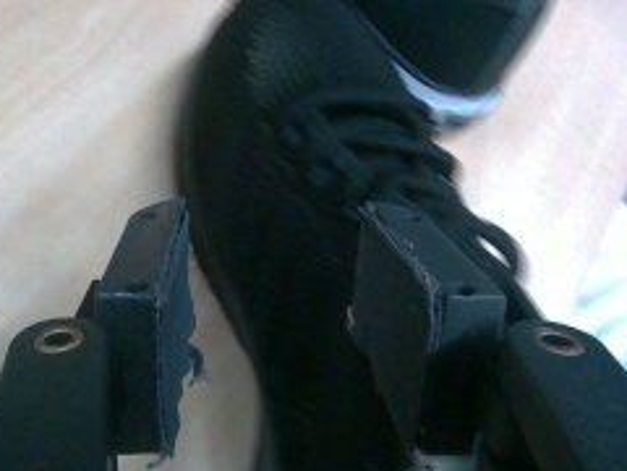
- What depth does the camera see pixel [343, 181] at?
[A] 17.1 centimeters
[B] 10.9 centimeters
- [A] 17.1 centimeters
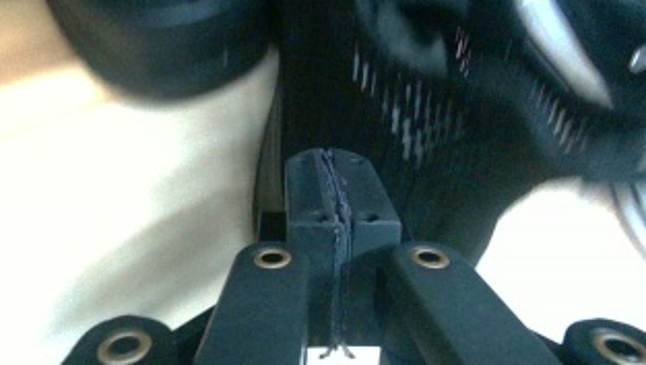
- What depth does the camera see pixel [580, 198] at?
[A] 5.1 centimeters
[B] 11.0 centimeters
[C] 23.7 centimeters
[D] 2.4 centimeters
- [C] 23.7 centimeters
